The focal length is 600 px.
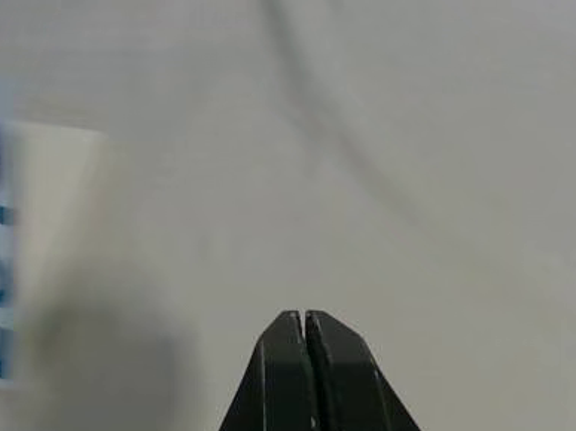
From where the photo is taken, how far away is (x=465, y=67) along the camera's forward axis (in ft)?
1.276

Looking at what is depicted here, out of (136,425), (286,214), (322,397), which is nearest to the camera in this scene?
(322,397)

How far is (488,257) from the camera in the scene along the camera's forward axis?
328mm

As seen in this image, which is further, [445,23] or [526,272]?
[445,23]

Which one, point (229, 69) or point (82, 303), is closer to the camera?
point (82, 303)

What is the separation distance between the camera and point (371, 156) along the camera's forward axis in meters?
0.353

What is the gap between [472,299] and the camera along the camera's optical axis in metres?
0.317

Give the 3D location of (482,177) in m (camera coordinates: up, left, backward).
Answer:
(0.021, -0.110, -0.351)

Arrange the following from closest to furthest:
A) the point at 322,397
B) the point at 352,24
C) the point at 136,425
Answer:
1. the point at 322,397
2. the point at 136,425
3. the point at 352,24

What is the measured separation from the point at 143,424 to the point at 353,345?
233mm

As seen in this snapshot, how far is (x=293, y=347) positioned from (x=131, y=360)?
0.761 ft

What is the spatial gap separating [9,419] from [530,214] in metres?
0.301

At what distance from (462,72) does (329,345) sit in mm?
333

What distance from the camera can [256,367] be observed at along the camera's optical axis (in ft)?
0.278

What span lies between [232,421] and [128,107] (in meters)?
0.321

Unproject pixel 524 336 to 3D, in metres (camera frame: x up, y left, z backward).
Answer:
(-0.062, -0.121, -0.310)

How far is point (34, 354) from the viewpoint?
0.296 meters

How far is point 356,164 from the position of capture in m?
0.351

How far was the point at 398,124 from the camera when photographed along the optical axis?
14.38 inches

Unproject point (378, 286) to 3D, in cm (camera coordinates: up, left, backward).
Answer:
(-3.8, -4.7, -31.9)

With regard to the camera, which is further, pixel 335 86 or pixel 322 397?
pixel 335 86

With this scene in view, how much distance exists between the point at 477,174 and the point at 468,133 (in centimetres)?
2.9

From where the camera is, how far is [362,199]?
0.341 metres
